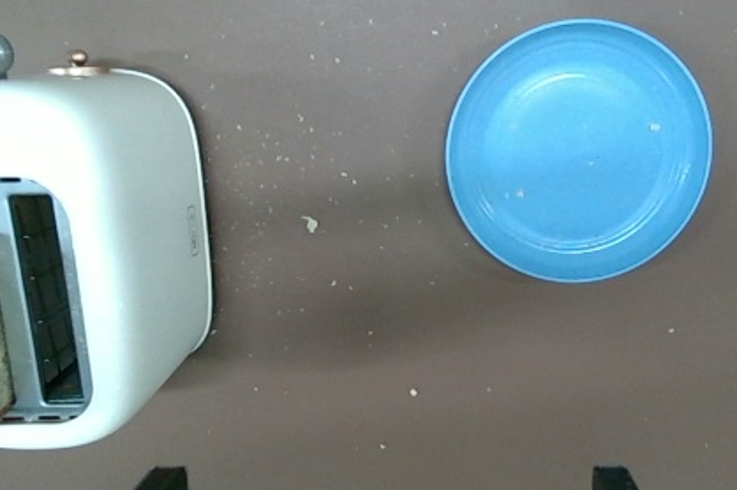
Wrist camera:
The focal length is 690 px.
I'd like the distance from the camera to the blue plate. Use centimetres. Leave out the unit. Answer: 52.2
need width of the blue plate
Use centimetres. Leave out the unit. Answer: 19.8
What's the camera's distance to the toaster (centimetres)? Leave out the unit. Answer: 37.2
I'm wondering how far the blue plate seen at (580, 127) is from the toaster seen at (74, 166). Use centimetres. Leave out the unit. Answer: 34.6
